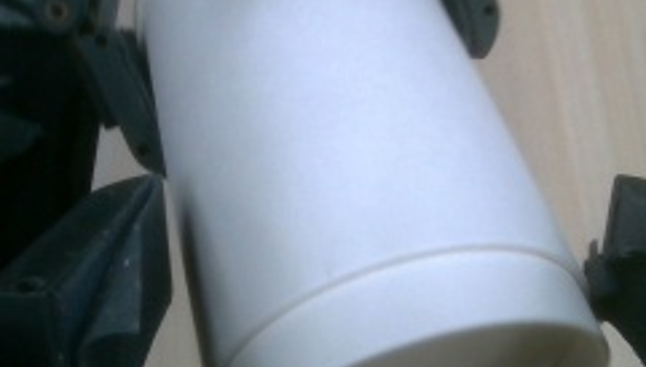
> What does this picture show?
A close-up of a plain white paper cup between the dark fingers of a gripper, above a light wood-coloured surface.
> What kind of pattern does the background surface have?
Faint, light wood grain
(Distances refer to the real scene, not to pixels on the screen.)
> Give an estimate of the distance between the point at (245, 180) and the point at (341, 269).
2.5 cm.
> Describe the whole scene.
A white, cup-shaped object fills the middle of the view, tilted so that one end points toward the bottom right. Dark gripper parts are on both sides of it. Behind it is a pale tan surface that looks like wood.
